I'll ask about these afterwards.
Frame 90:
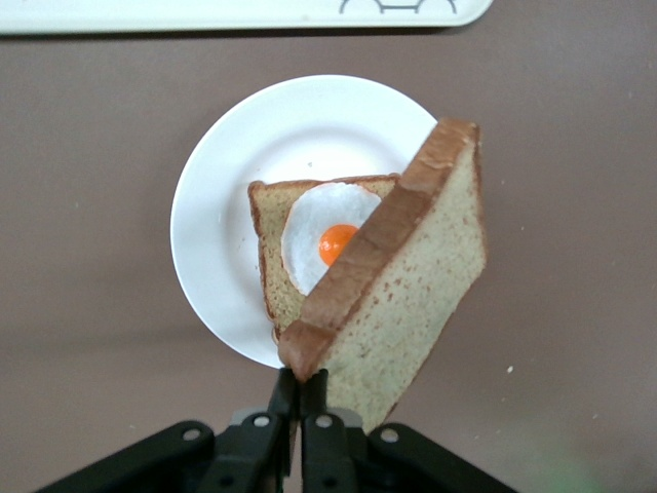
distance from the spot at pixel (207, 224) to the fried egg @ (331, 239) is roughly 8.8 centimeters
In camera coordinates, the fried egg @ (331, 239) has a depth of 28.4 centimeters.
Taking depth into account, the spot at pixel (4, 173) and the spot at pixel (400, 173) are 28.0 centimeters apart.
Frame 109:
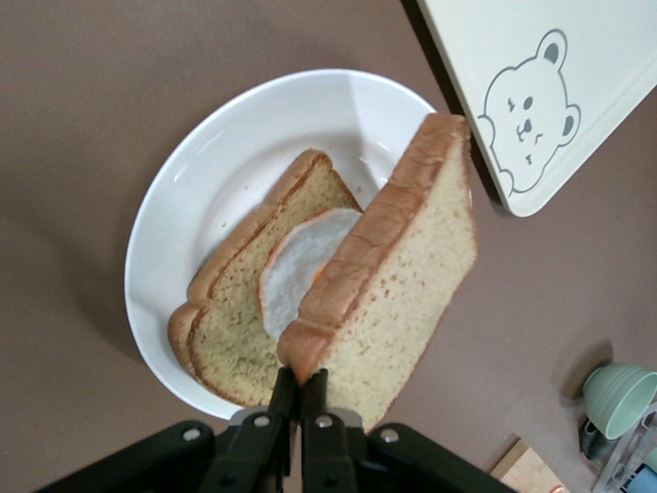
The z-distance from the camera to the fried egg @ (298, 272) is 22.5 centimeters.
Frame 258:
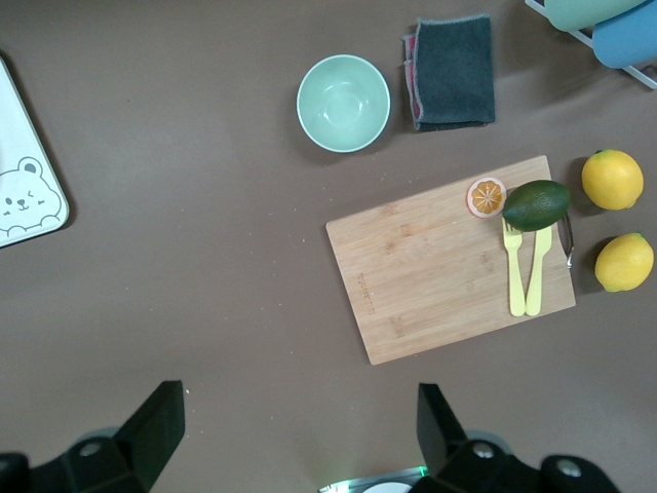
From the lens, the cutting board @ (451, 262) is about 59.2 centimeters away.
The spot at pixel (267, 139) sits 57.3 centimeters from the camera.
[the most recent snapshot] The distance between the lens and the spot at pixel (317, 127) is 54.2 centimeters.
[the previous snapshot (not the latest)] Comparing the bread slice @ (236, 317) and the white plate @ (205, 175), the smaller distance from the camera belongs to the white plate.
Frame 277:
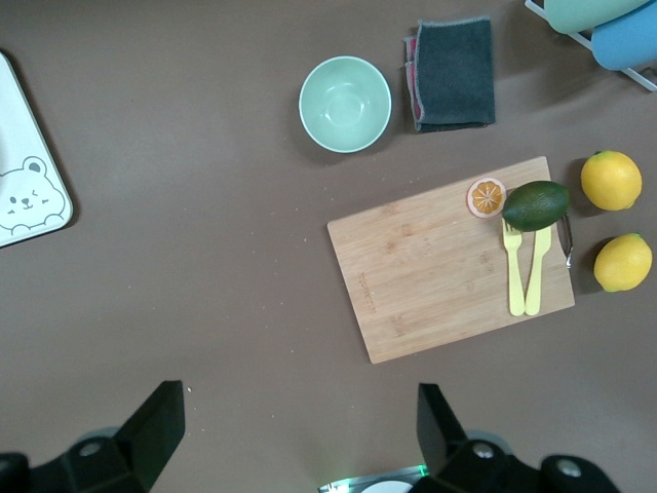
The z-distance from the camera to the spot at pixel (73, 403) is 66.8 centimeters.
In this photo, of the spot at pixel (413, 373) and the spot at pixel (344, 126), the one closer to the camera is the spot at pixel (344, 126).
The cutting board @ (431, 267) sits 59.9 centimeters from the camera.
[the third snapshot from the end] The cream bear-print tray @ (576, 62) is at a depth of 32.2 centimeters.
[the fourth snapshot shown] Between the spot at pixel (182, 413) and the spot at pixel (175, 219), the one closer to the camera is the spot at pixel (182, 413).
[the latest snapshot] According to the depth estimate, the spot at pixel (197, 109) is 57.0 centimeters from the camera.
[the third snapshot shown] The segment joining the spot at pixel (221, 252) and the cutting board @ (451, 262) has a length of 34.8 centimeters.
